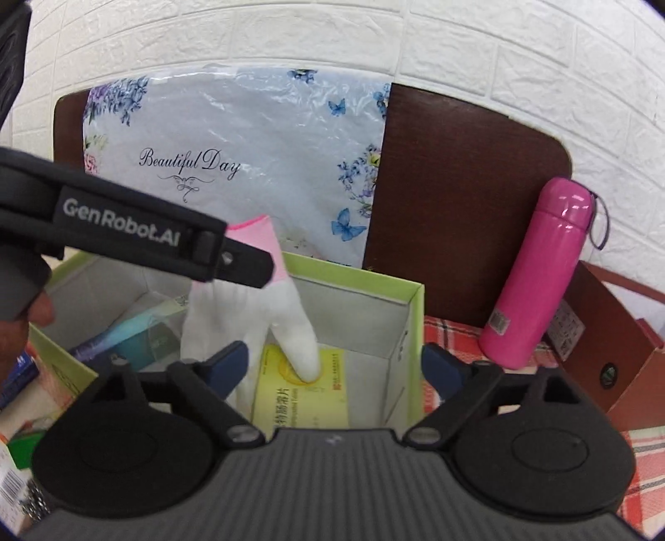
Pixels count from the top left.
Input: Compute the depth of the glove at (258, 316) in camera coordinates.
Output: Around 8.2 inches.
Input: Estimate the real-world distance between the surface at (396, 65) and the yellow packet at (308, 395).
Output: Around 12.7 inches.
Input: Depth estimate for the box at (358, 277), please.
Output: Around 9.3 inches.
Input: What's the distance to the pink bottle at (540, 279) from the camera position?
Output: Around 9.6 inches.
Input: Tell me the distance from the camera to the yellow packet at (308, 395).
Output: Around 8.2 inches.
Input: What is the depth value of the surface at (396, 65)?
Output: Around 10.6 inches.
